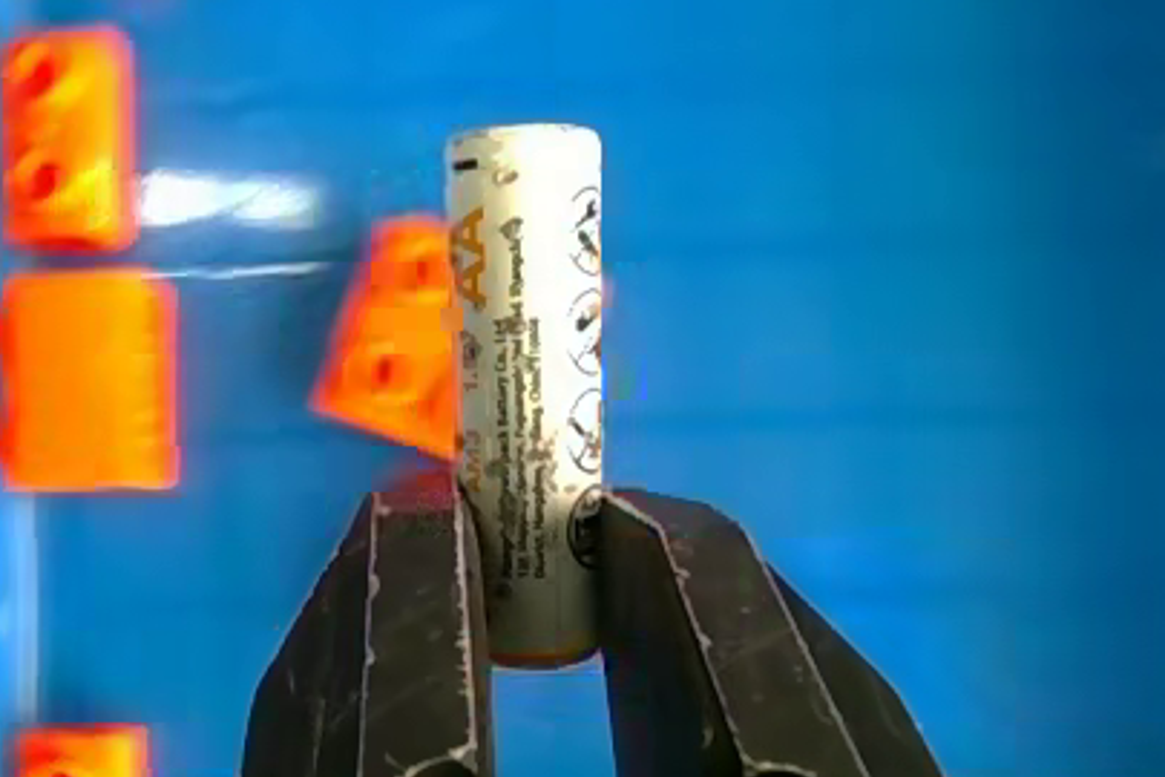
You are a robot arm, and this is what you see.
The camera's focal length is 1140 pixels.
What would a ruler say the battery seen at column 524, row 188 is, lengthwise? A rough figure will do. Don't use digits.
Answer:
Five centimetres
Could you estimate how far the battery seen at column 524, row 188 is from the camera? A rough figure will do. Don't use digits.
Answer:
Ten centimetres
